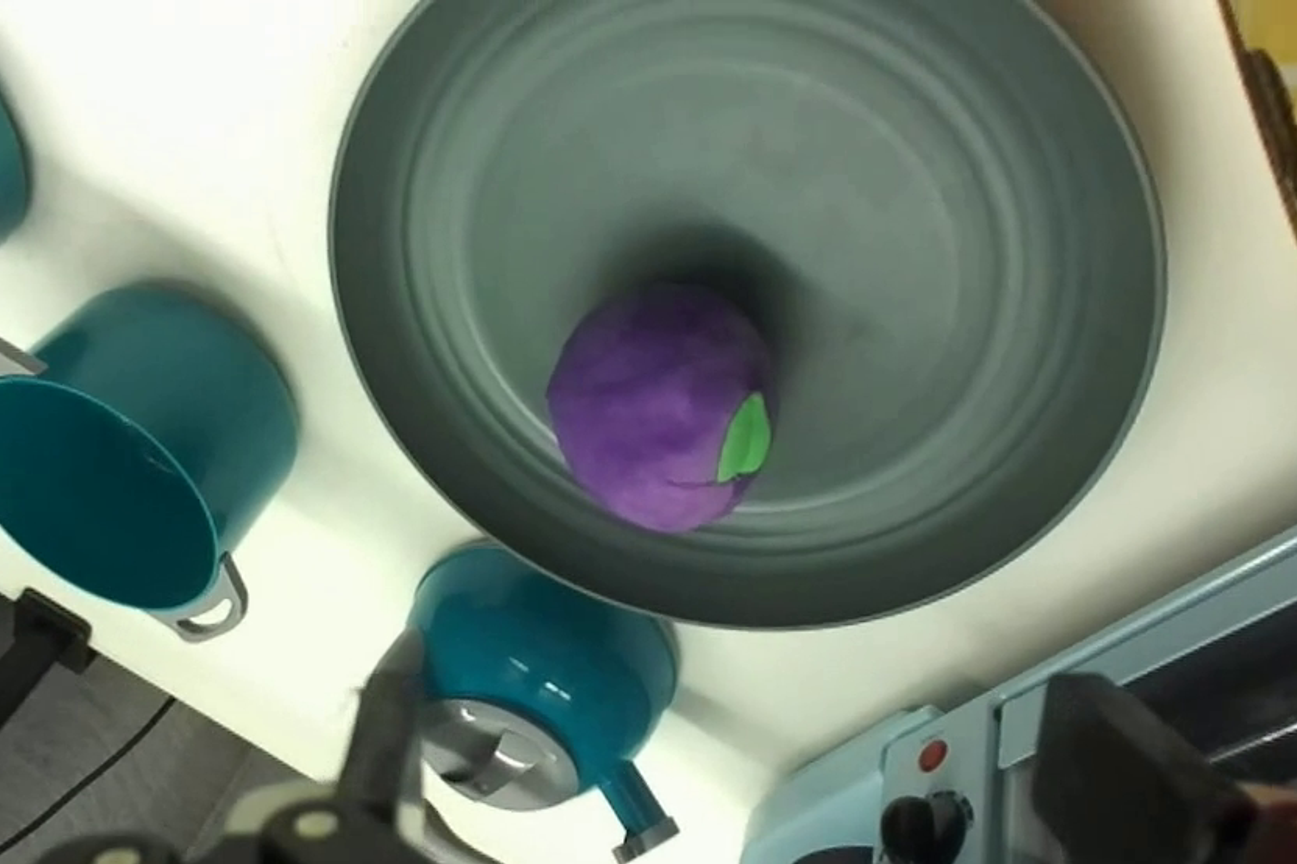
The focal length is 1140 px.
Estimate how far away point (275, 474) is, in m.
0.482
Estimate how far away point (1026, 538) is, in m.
0.365
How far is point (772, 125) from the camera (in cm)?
34.1
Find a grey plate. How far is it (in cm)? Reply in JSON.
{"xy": [848, 158], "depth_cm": 34.0}
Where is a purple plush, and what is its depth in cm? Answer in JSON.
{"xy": [661, 371], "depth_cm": 33.5}
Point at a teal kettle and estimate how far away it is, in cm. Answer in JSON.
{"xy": [551, 665], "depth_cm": 47.1}
